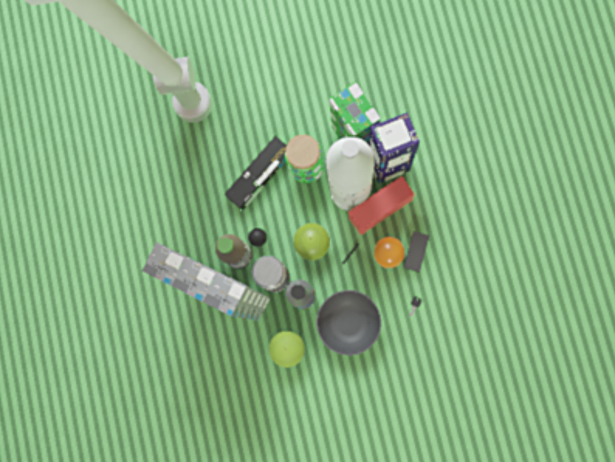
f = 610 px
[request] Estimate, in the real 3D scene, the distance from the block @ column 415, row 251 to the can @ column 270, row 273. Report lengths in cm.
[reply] approximately 32 cm
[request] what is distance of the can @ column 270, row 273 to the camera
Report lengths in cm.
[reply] approximately 122 cm
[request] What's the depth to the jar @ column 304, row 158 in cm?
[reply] approximately 126 cm
